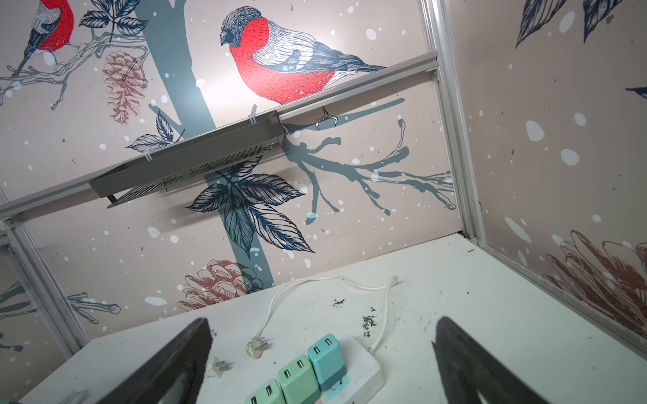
In the image, the sideways direction away from the white square socket block seen at x=358, y=386 for the gripper is left.
Relative to the teal plug seen at x=324, y=352, the white square socket block seen at x=358, y=386 is, in the camera's directions, 0.043 metres right, 0.039 metres down and 0.002 metres back.
